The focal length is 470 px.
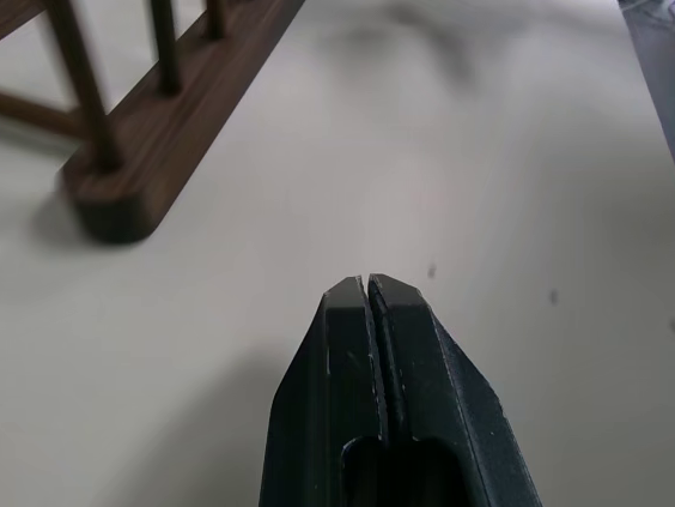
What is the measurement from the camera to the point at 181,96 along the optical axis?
0.159m

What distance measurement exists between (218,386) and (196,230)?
2.05 inches

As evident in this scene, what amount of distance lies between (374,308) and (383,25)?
0.206 metres

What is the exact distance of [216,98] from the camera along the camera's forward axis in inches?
6.61

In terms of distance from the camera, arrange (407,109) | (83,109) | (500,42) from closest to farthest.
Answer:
(83,109), (407,109), (500,42)

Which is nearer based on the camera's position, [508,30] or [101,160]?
[101,160]

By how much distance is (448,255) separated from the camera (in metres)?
0.154

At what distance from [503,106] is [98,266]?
0.588ft

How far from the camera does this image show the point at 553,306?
148 mm

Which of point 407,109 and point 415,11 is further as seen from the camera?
point 415,11

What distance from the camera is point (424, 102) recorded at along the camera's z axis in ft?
0.677

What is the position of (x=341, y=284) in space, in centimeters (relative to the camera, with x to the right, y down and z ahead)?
(0.1, 0.6, 9.3)

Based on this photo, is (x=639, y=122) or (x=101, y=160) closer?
(x=101, y=160)

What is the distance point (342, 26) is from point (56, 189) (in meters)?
0.159

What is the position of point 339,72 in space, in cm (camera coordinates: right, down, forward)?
(0.1, -8.2, 21.2)

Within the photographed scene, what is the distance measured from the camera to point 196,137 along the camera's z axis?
0.159m

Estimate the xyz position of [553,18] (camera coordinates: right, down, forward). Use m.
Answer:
(0.128, -0.139, 0.280)

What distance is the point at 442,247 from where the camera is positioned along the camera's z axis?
0.156 metres

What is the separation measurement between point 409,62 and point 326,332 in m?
0.186

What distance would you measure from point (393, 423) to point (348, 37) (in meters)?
0.212

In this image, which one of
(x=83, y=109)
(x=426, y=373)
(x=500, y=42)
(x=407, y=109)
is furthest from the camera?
(x=500, y=42)

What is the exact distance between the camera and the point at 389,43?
0.764ft

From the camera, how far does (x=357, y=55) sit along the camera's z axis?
22.2 centimetres
